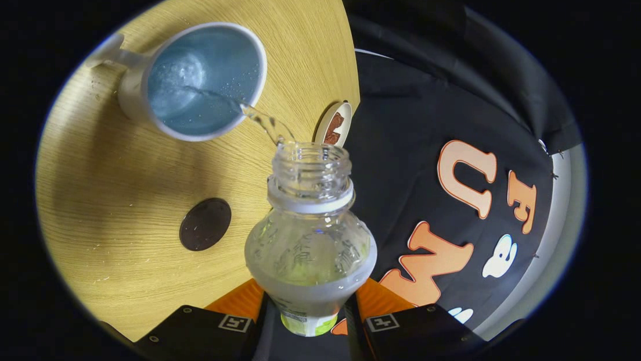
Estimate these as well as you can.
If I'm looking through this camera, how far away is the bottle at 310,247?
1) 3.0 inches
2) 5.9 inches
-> 1)
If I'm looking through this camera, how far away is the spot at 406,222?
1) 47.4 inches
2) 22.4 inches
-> 2)
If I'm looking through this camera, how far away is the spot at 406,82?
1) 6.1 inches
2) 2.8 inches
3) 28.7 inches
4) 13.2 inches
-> 3)
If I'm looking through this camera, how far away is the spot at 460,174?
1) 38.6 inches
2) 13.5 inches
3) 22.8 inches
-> 3)
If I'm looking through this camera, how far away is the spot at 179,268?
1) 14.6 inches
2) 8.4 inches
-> 2)
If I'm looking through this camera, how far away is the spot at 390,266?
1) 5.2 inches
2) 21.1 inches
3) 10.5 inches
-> 2)
